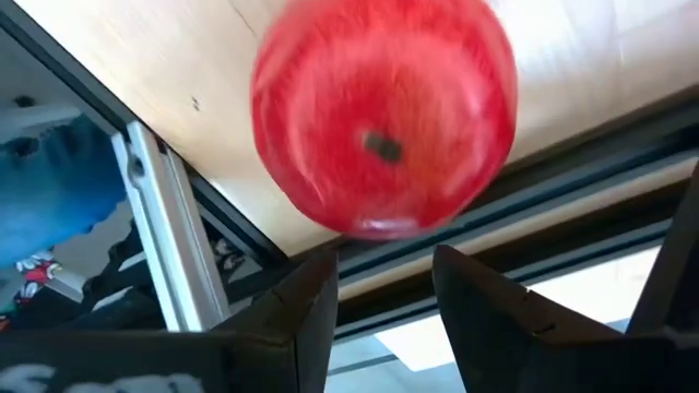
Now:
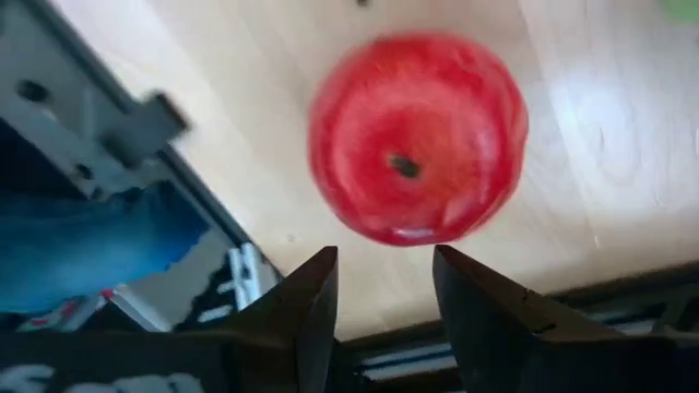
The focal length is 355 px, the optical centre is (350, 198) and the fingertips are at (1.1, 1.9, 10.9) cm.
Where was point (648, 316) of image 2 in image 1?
[674, 148]
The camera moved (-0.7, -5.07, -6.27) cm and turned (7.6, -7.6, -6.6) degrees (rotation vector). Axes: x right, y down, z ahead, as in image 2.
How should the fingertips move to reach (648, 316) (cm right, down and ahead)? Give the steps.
Same point in image 1: (674, 148)
Lens distortion: small
Without the rotation = (674, 148) rotated by (-7.6, 7.6, 6.6) degrees = (773, 237)
Disparity in x = 773 - 648 = 125 px
Pixels from centre = 773 - 350 = 423 px
Depth = (focal length × move right - pixels from centre × move ahead) / disparity = (355 × (-0.7) - 423 × (-6.27)) / 125 = (-248.5 - (-2652.21)) / 125 = 2403.71 / 125 = 19.2 cm
Right of the camera ≈ 16.3 cm
Down from the camera ≈ 6.5 cm
Offset = (right, down, depth) - fingertips = (16.3, 6.5, 19.2) - (1.1, 1.9, 10.9) = (15.2, 4.6, 8.3) cm
Would the fingertips close on that exact spot? no
